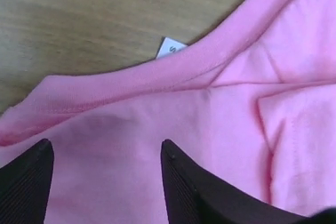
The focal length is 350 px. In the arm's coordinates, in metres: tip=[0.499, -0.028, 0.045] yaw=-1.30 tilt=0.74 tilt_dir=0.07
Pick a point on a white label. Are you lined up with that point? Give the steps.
White label: pixel (170, 46)
Spot straight below the gripper: (98, 135)
Error right in the picture: about 0.036 m
Error up in the picture: about 0.043 m
Picture right, in the arm's axes = (cos(yaw), sin(yaw)) = (cos(-1.30), sin(-1.30)) = (0.267, -0.964)
Picture up, in the arm's axes = (-sin(yaw), cos(yaw)) = (0.964, 0.267)
Move = error right * picture right + error up * picture up = 0.036 * (0.267, -0.964) + 0.043 * (0.964, 0.267) = (0.051, -0.023) m
New position = tip + move = (0.499, -0.028) + (0.051, -0.023) = (0.550, -0.051) m
Distance to move = sqrt(0.051^2 + (-0.023)^2) = 0.056 m
Lined up (within 0.02 m)? 0.056 >= 0.02, so no
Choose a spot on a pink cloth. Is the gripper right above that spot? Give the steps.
Pink cloth: pixel (126, 180)
Spot straight below the gripper: (98, 135)
Error right in the picture: about 0.014 m
Error up in the picture: about -0.025 m
Picture right, in the arm's axes = (cos(yaw), sin(yaw)) = (cos(-1.30), sin(-1.30)) = (0.267, -0.964)
Picture up, in the arm's axes = (-sin(yaw), cos(yaw)) = (0.964, 0.267)
Move = error right * picture right + error up * picture up = 0.014 * (0.267, -0.964) + (-0.025) * (0.964, 0.267) = (-0.020, -0.020) m
New position = tip + move = (0.499, -0.028) + (-0.020, -0.020) = (0.479, -0.048) m
Distance to move = sqrt((-0.020)^2 + (-0.020)^2) = 0.028 m
Lined up (within 0.02 m)? 0.028 >= 0.02, so no
